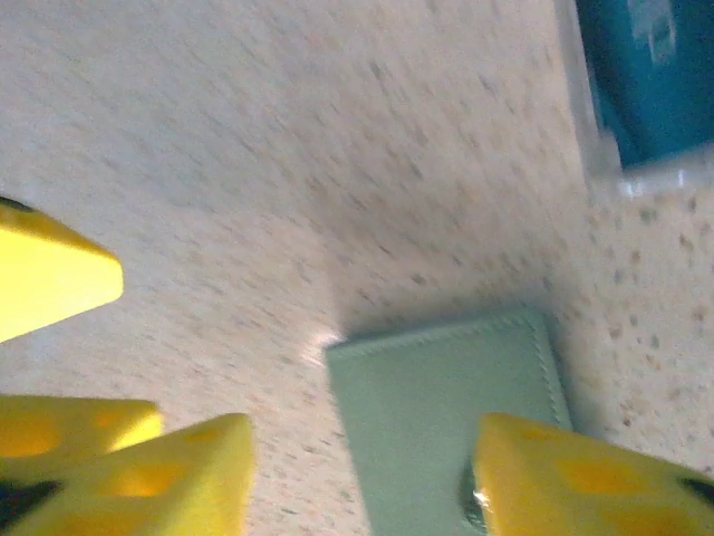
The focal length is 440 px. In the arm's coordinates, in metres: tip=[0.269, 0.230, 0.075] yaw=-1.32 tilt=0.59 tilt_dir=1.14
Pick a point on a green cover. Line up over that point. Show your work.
Green cover: pixel (415, 391)
Going straight down, the gripper lands at: (451, 354)
Gap right in the picture: about -0.013 m
Gap up in the picture: about -0.014 m
Picture right, in the arm's axes = (cos(yaw), sin(yaw)) = (cos(-1.32), sin(-1.32)) = (0.248, -0.969)
Picture up, in the arm's axes = (-sin(yaw), cos(yaw)) = (0.969, 0.248)
Move = gap right * picture right + gap up * picture up = -0.013 * (0.248, -0.969) + (-0.014) * (0.969, 0.248) = (-0.017, 0.009) m
New position = tip + move = (0.269, 0.230) + (-0.017, 0.009) = (0.252, 0.239) m
Length of the move = sqrt((-0.017)^2 + 0.009^2) = 0.019 m
Lined up to begin with (within 0.02 m)? 0.019 < 0.02, so yes
